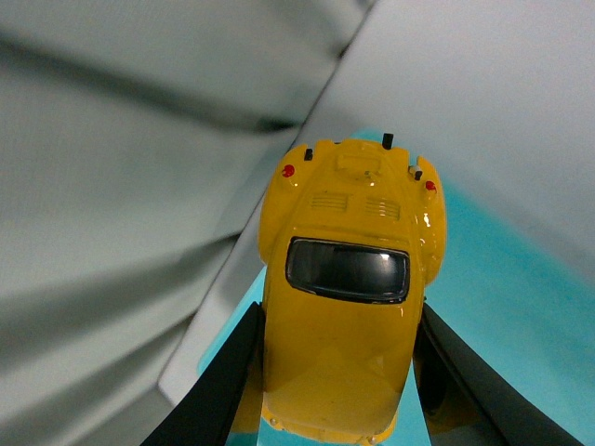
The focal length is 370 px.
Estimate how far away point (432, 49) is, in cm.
29.6
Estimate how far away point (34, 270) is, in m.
0.163
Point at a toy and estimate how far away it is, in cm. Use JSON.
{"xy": [351, 232], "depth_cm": 8.1}
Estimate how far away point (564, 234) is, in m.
0.273
